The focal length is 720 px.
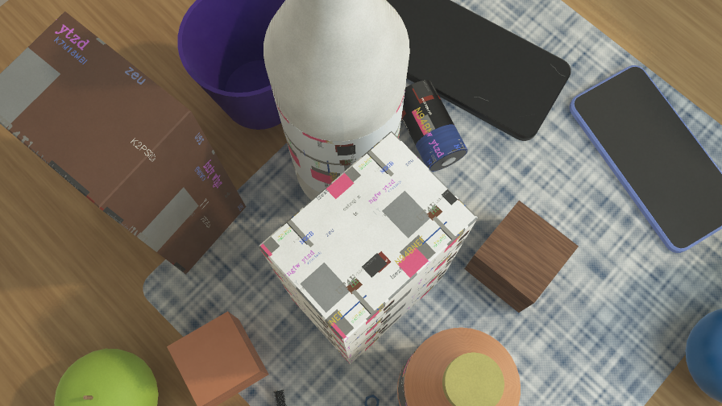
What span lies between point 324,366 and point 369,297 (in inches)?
7.17

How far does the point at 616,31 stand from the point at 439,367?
341mm

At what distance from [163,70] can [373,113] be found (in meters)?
0.266

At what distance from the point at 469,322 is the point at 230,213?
0.622 feet

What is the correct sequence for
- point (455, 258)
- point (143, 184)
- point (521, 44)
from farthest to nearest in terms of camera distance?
point (521, 44), point (455, 258), point (143, 184)

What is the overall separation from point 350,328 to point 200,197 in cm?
16.2

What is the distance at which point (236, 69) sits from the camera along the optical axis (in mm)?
572

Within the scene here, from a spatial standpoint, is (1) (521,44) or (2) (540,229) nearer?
(2) (540,229)

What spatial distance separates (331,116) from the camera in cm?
36.6

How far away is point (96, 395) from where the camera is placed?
0.450 meters

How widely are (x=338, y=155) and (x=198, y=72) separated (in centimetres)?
14.7

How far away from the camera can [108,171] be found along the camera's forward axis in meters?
0.361

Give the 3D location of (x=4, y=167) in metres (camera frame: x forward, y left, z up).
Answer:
(0.555, 0.273, 0.027)

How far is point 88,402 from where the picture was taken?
449 millimetres

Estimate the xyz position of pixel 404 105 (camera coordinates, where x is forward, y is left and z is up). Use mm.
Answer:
(538, -33, 72)

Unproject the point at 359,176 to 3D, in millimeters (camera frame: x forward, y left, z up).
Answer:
(364, 1, 14)

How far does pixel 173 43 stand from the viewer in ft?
1.914

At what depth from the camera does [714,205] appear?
1.756 feet

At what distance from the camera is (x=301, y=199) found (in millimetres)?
546

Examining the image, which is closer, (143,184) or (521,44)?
(143,184)

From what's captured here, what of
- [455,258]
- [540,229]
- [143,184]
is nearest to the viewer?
[143,184]

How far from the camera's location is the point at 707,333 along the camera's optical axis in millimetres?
470

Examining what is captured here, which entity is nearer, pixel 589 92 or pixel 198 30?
pixel 198 30
